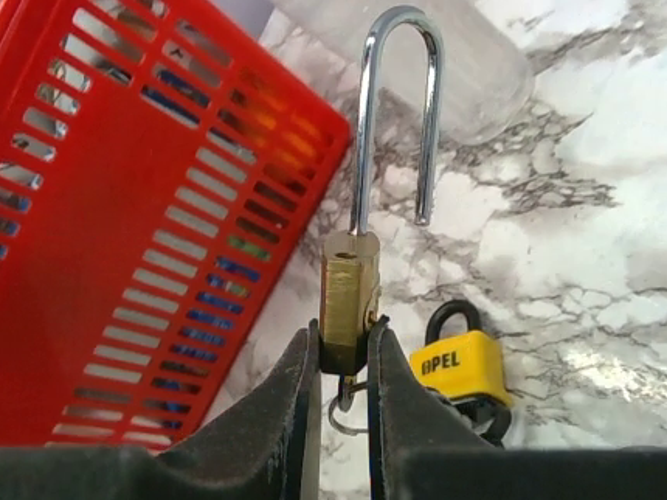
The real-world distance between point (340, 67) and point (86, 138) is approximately 252 millimetres.
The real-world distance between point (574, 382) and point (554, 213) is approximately 89 millimetres.
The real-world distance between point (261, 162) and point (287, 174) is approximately 26 millimetres.
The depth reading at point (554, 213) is 303 millimetres.
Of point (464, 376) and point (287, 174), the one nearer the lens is point (464, 376).
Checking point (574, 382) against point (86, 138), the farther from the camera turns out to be point (86, 138).
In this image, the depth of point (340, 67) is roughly 548 millimetres.
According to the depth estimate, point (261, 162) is 439 millimetres from the camera.
